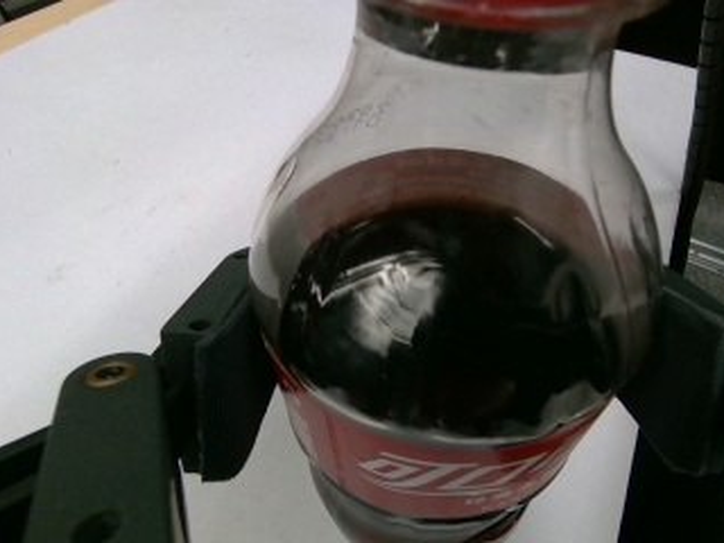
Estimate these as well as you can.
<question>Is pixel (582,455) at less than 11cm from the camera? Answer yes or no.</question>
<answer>no</answer>
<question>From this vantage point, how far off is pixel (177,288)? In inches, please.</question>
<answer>~9.9in</answer>
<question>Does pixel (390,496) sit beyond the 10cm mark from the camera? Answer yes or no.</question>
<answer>no</answer>
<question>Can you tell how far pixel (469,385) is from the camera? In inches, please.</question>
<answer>~2.7in</answer>
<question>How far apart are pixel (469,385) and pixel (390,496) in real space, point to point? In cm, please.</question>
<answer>~3.1cm</answer>
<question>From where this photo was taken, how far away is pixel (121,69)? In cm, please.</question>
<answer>~38.7cm</answer>
